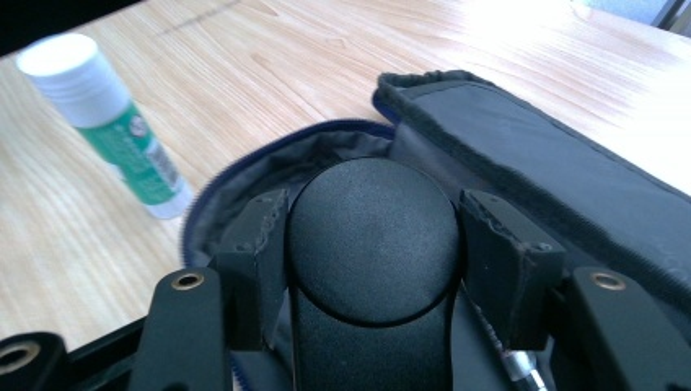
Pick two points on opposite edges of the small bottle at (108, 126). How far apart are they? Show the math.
Physical size ≈ 2.3 cm
Edges: (91, 142), (133, 104)
Apparent size = √((133 - 91)² + (142 - 104)²) = 57 px
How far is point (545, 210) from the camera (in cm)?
14.1
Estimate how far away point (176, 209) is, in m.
0.20
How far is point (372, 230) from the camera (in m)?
0.09
